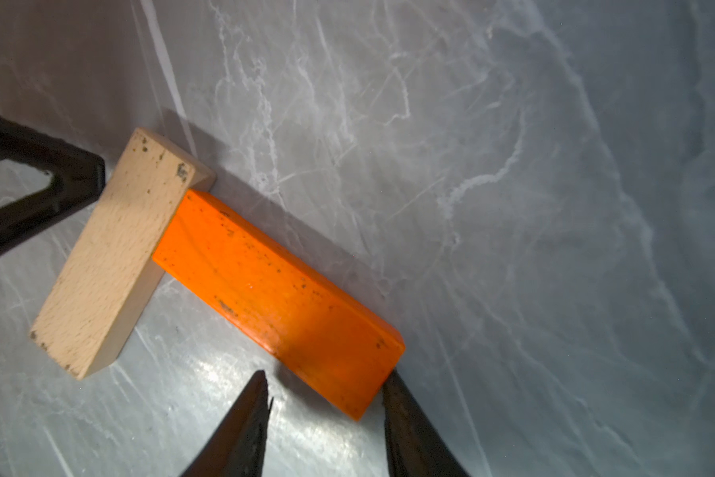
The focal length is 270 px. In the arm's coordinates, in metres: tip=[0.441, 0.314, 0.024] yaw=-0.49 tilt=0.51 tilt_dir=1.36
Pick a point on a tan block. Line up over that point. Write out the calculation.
Tan block: at (125, 247)
Spot straight below the gripper: (327, 385)
Offset right in the image ≈ -0.077 m
Offset up in the image ≈ 0.045 m
Image right, in the arm's axes = (cos(yaw), sin(yaw)) = (cos(-0.49), sin(-0.49)) = (0.882, -0.471)
Image up, in the arm's axes = (-sin(yaw), cos(yaw)) = (0.471, 0.882)
Move = offset right × image right + offset up × image up = -0.077 × (0.882, -0.471) + 0.045 × (0.471, 0.882) = (-0.047, 0.076) m
New position = tip + move = (0.441, 0.314) + (-0.047, 0.076) = (0.394, 0.390) m
Distance to move = √((-0.047)² + 0.076²) = 0.089 m
Lined up already (within 0.02 m)? 0.089 ≥ 0.02, so no
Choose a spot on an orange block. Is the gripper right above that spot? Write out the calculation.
Orange block: at (273, 298)
Spot straight below the gripper: (327, 385)
Offset right in the image ≈ -0.018 m
Offset up in the image ≈ 0.029 m
Image right, in the arm's axes = (cos(yaw), sin(yaw)) = (cos(-0.49), sin(-0.49)) = (0.882, -0.471)
Image up, in the arm's axes = (-sin(yaw), cos(yaw)) = (0.471, 0.882)
Move = offset right × image right + offset up × image up = -0.018 × (0.882, -0.471) + 0.029 × (0.471, 0.882) = (-0.002, 0.034) m
New position = tip + move = (0.441, 0.314) + (-0.002, 0.034) = (0.439, 0.348) m
Distance to move = √((-0.002)² + 0.034²) = 0.034 m
Lined up (within 0.02 m)? 0.034 ≥ 0.02, so no
